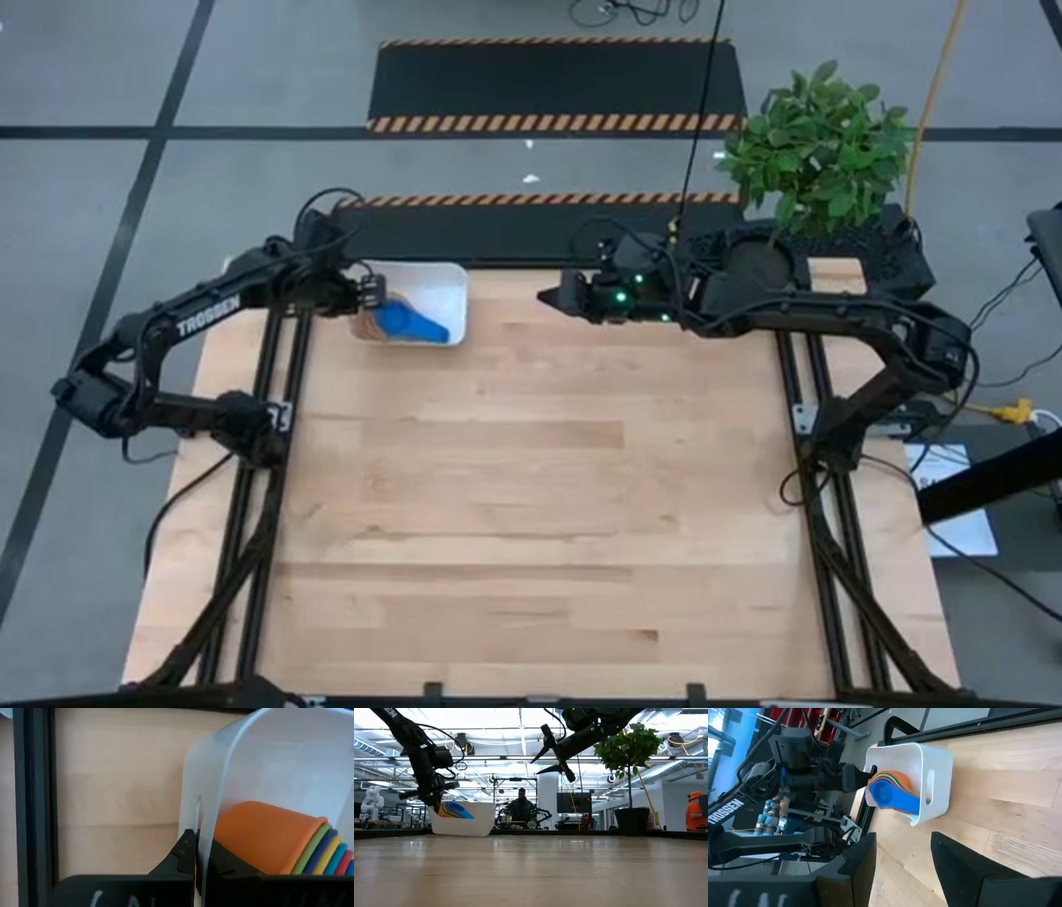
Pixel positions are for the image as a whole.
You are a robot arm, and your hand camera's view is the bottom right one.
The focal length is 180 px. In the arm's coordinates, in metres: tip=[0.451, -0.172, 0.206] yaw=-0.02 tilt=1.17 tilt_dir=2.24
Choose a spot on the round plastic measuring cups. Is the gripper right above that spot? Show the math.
Round plastic measuring cups: pixel (893, 791)
Spot straight below the gripper: (1040, 864)
Error right in the picture ≈ -0.171 m
Error up in the picture ≈ 0.156 m
Picture right, in the arm's axes = (cos(yaw), sin(yaw)) = (cos(-0.02), sin(-0.02)) = (1.000, -0.020)
Picture up, in the arm's axes = (-sin(yaw), cos(yaw)) = (0.020, 1.000)
Move = error right × picture right + error up × picture up = -0.171 × (1.000, -0.020) + 0.156 × (0.020, 1.000) = (-0.168, 0.159) m
Target = tip + move = (0.451, -0.172) + (-0.168, 0.159) = (0.283, -0.013) m
Distance to move = √((-0.168)² + 0.159²) = 0.231 m
Lined up (within 0.02 m)? 0.231 ≥ 0.02, so no
